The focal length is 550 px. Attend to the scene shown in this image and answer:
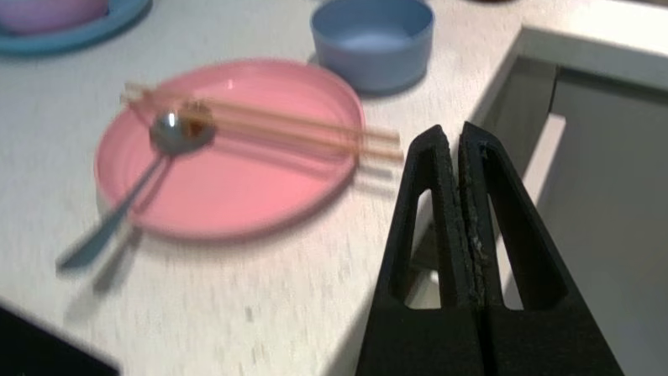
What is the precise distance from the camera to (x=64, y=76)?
555 millimetres

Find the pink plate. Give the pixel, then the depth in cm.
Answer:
[244, 190], 41.6 cm

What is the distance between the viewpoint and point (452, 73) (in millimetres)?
499

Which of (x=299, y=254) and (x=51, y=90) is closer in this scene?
(x=299, y=254)

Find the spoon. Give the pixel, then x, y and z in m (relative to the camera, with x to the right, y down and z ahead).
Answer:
(159, 145), at (-0.136, -0.033, 0.446)

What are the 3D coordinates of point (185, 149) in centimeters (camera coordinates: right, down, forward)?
(-11.5, -3.0, 44.2)

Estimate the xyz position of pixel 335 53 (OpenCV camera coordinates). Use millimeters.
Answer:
(1, -111, 454)

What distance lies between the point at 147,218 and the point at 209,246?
4.5cm

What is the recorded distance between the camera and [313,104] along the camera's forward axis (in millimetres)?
465

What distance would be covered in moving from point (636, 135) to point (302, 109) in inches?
15.52

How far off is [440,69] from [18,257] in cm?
36.8

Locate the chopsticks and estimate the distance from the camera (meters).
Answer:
(269, 124), 0.466 meters

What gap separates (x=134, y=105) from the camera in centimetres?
46.6

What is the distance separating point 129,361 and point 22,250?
0.132m

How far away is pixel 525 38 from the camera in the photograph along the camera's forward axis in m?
0.555

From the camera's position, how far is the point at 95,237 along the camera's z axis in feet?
1.244

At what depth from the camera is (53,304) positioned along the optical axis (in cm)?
38.0

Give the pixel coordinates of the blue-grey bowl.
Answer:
[371, 39]

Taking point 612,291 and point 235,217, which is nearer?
point 235,217

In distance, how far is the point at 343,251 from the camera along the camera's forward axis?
378 mm

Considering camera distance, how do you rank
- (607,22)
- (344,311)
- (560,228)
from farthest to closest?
(560,228) > (607,22) > (344,311)
